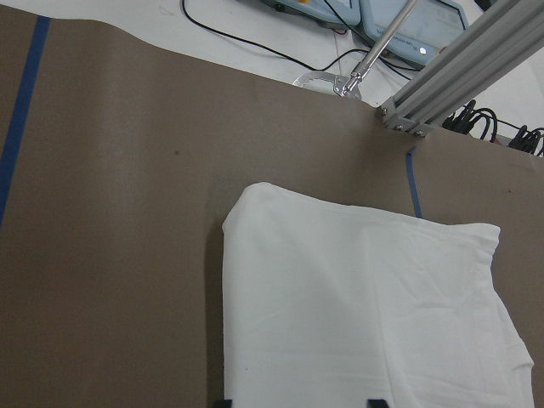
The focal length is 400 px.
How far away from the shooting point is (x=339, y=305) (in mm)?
359

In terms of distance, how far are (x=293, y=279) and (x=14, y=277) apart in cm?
21.0

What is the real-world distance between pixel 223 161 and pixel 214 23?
1.041ft

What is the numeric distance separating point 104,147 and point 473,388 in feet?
1.342

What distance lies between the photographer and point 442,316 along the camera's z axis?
0.406 metres

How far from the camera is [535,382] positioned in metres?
0.429

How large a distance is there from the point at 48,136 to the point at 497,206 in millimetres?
526

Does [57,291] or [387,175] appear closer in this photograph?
[57,291]

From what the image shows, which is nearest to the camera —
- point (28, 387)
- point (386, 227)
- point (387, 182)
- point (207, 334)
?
point (28, 387)

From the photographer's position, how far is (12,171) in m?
0.287

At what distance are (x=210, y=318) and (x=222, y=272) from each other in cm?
3.8

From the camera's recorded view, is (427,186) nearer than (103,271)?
No

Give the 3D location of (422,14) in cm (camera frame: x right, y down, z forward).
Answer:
(30.2, -38.9, 79.7)

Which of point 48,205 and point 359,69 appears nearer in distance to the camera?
point 48,205

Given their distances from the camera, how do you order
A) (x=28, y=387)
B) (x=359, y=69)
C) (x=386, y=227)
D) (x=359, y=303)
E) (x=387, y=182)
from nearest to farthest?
(x=28, y=387)
(x=359, y=303)
(x=386, y=227)
(x=387, y=182)
(x=359, y=69)

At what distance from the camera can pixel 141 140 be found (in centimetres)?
34.1

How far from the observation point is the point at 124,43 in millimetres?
373

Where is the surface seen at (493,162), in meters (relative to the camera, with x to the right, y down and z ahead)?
(0.315, -0.062, 0.563)

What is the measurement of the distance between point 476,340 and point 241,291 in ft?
0.868

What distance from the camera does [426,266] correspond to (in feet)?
1.391

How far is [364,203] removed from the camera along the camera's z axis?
42.5 cm

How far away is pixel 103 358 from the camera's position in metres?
0.265

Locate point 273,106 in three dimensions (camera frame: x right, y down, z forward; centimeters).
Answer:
(0.1, -10.7, 42.3)
